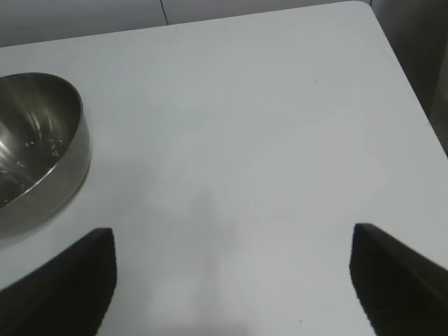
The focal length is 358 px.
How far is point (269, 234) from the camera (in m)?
0.366
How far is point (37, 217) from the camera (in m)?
0.375
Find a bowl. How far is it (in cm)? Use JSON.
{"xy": [66, 164], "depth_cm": 37.1}
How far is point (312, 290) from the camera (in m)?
0.326
